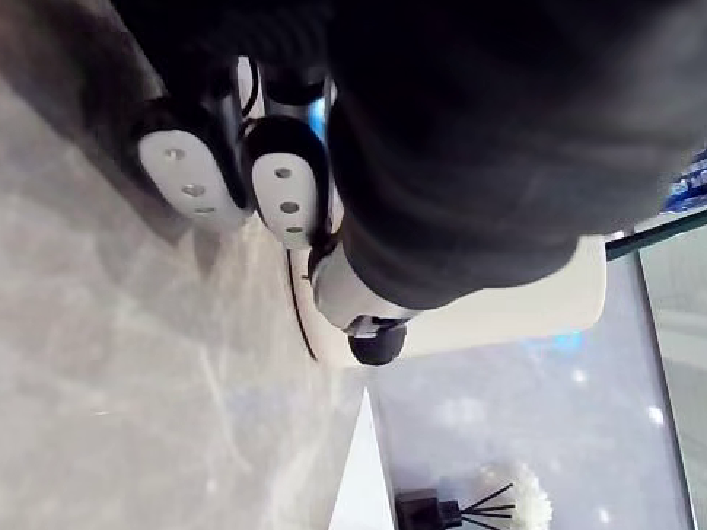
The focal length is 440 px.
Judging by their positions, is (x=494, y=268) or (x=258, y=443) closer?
(x=494, y=268)

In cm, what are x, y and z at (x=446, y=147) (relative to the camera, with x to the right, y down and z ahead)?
(1.1, -1.5, 5.5)

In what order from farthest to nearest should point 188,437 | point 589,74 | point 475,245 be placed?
point 188,437 > point 475,245 > point 589,74

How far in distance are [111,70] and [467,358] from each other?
44.7 cm

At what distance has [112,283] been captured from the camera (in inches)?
3.35

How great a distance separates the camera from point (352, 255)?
0.091m

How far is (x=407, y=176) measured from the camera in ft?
0.199

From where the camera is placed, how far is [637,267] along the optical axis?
1.561 ft

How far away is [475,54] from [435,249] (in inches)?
1.31

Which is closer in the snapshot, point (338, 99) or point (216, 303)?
point (338, 99)

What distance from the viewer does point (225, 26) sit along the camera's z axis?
6.9cm

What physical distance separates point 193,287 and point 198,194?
2.6cm

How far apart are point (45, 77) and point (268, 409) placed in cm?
10.6

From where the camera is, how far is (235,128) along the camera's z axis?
9.3 centimetres

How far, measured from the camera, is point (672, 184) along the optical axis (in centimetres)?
6.1

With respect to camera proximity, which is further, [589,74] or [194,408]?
[194,408]

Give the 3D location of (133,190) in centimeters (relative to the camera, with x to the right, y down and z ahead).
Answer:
(-4.8, -1.6, 9.6)

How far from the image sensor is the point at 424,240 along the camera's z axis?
0.072 meters

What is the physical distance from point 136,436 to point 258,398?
5.5 cm

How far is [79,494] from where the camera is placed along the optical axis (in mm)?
67

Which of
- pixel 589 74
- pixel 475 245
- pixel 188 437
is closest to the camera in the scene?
pixel 589 74

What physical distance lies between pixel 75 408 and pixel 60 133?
0.152 ft

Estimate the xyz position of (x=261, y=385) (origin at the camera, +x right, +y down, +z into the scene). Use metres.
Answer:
(-0.029, 0.038, 0.140)
